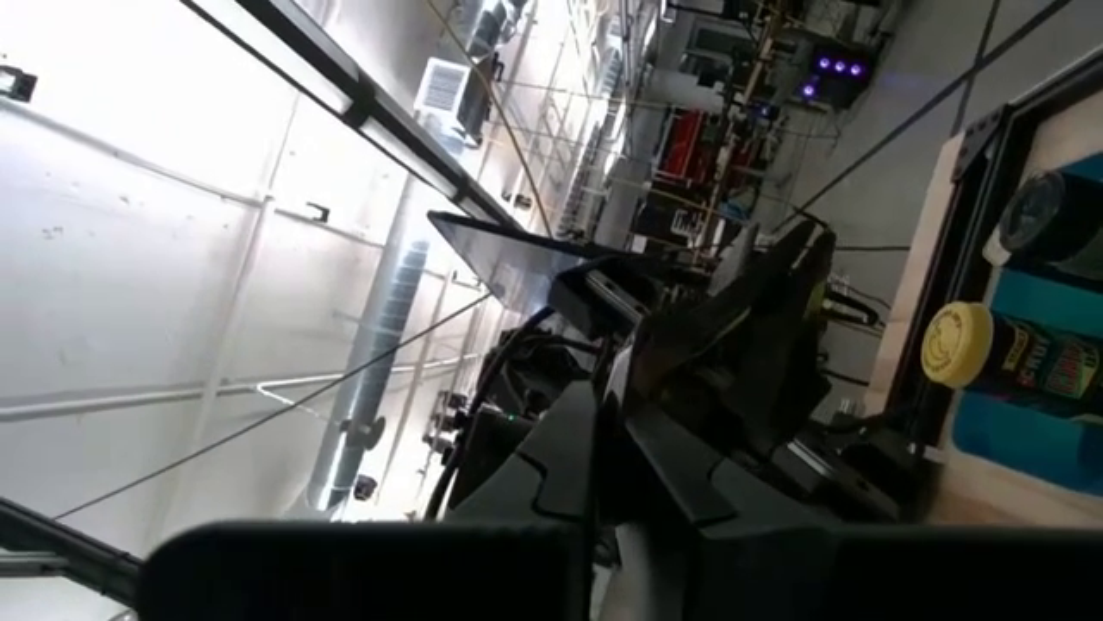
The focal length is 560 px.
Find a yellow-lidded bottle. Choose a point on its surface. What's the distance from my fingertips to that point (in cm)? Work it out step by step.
Where the fingertips would meet: pixel (605, 408), depth ≈ 10.9 cm
Yellow-lidded bottle: pixel (957, 338), depth ≈ 31.1 cm
Forward = object depth − fingertip depth = 31.1 − 10.9 = 20.2 cm
Right of the fingertips ≈ 21.6 cm
Down from the fingertips ≈ -0.4 cm
Total distance = √(forward² + right² + down²) = √(20.2² + 21.6² + (-0.4)²) = 29.6 cm
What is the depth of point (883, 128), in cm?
355.5
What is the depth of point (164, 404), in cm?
258.8
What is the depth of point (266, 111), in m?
2.658
